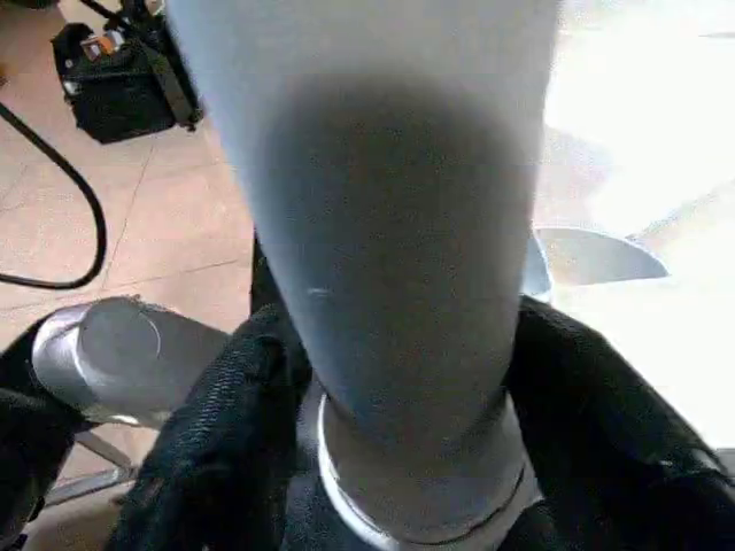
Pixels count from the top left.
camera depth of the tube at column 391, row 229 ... 54 mm
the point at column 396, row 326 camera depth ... 65 mm
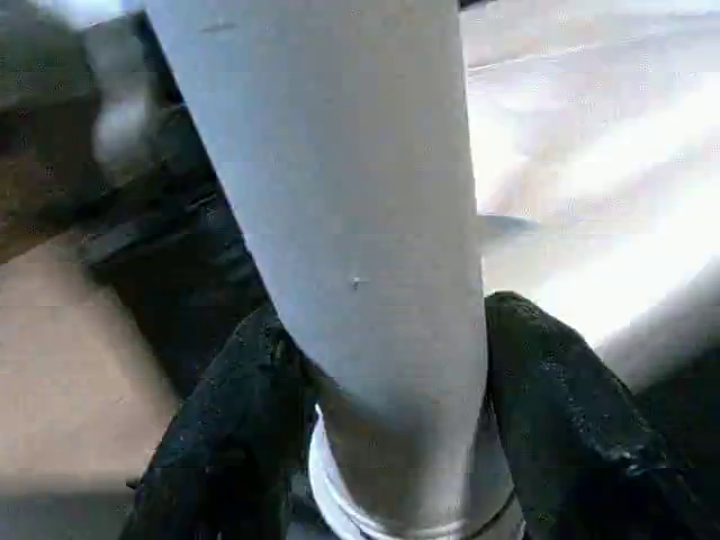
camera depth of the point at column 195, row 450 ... 63 mm
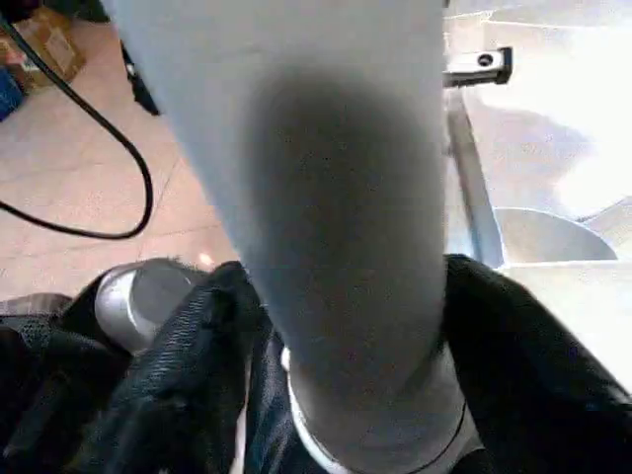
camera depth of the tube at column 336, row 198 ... 60 mm
